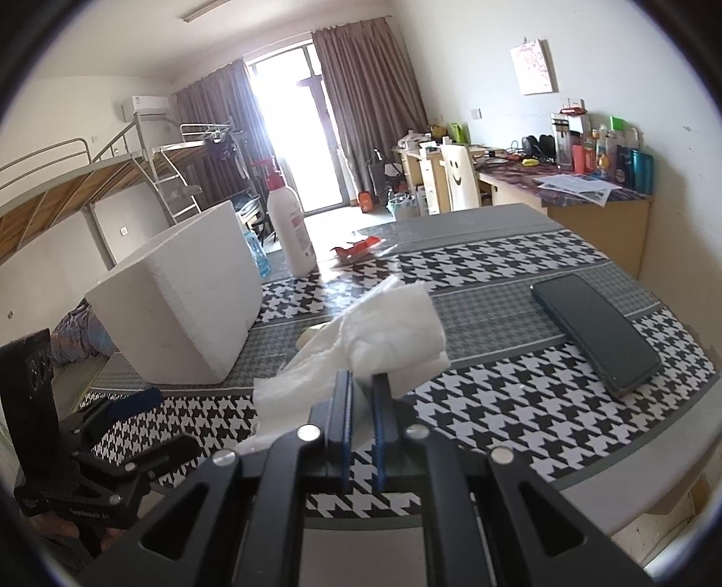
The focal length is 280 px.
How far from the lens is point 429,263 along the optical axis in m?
0.382

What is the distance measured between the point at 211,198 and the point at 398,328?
438.0 centimetres

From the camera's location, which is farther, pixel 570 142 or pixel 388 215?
pixel 388 215

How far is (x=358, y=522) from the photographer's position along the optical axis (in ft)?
0.448

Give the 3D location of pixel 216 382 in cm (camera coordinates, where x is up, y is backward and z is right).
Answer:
(-8.4, -27.1, -16.3)

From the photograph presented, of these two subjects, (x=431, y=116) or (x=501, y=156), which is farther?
(x=431, y=116)

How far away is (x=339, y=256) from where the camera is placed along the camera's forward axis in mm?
454

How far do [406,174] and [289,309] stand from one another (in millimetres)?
2800

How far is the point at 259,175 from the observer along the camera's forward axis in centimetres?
330.0

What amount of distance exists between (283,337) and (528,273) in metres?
0.316

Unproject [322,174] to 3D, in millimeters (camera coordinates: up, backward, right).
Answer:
(1889, -3609, -562)

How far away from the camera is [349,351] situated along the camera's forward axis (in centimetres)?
12.8

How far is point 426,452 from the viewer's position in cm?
6.7

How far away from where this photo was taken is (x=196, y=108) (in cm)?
270.0

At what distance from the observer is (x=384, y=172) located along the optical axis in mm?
3016

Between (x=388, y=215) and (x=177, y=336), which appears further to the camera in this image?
(x=388, y=215)

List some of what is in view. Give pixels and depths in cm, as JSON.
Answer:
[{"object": "houndstooth table", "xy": [496, 398], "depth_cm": 18.7}, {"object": "white pump bottle", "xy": [288, 225], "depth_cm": 39.6}, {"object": "white paper tissue", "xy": [383, 333], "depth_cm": 12.6}, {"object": "red packet", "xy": [356, 250], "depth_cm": 42.7}, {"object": "dark phone", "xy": [596, 329], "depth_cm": 18.7}]

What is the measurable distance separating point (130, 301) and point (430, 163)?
6.044 ft
